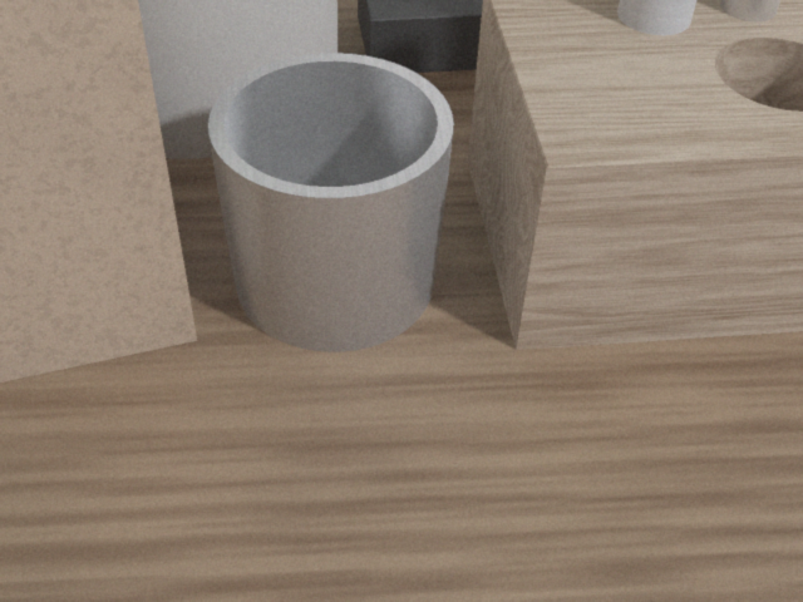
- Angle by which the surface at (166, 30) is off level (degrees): 90 deg
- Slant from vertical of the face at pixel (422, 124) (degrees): 1 deg
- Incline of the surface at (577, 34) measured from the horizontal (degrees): 0 deg
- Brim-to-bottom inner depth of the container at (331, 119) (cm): 6 centimetres
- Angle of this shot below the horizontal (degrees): 46 deg
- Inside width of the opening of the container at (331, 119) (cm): 6 centimetres
